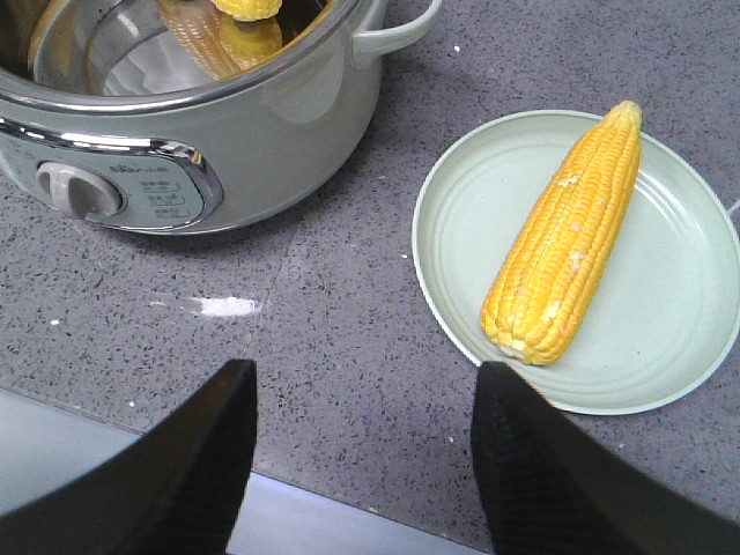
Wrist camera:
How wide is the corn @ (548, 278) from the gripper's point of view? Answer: Approximately 4.9 centimeters
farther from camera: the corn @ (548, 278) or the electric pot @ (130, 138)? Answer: The corn
